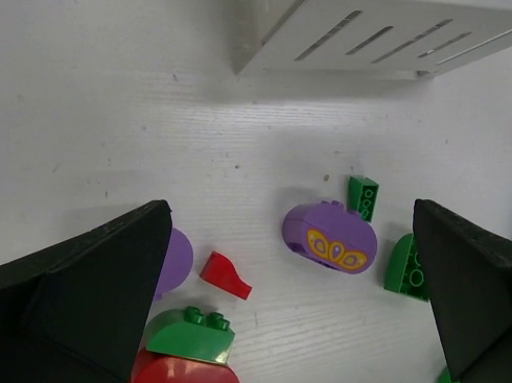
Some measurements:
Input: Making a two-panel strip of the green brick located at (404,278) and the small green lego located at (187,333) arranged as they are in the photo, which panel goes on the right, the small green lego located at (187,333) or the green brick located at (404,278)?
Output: the green brick
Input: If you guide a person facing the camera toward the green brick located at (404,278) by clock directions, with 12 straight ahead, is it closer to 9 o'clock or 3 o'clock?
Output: 9 o'clock
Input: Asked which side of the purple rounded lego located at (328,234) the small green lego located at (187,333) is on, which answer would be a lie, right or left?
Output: right
